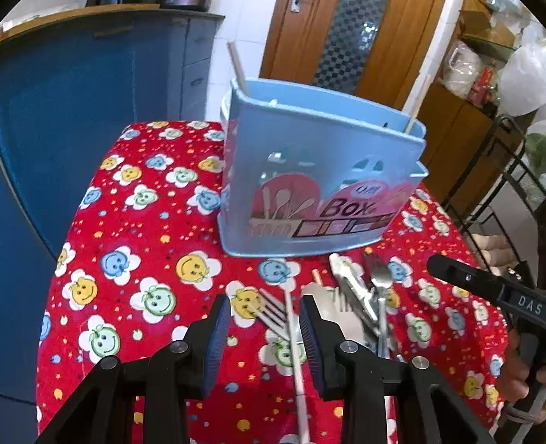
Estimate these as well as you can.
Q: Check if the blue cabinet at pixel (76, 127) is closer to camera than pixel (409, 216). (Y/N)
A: N
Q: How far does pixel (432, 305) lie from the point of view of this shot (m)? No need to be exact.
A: I'd estimate 0.22 m.
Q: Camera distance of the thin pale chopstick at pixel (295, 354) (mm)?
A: Depth: 162 mm.
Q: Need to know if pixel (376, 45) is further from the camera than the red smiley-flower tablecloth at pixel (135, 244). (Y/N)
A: Y
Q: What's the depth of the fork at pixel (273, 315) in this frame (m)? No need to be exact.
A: Close to 0.18 m.
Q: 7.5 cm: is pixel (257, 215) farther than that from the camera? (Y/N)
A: Y
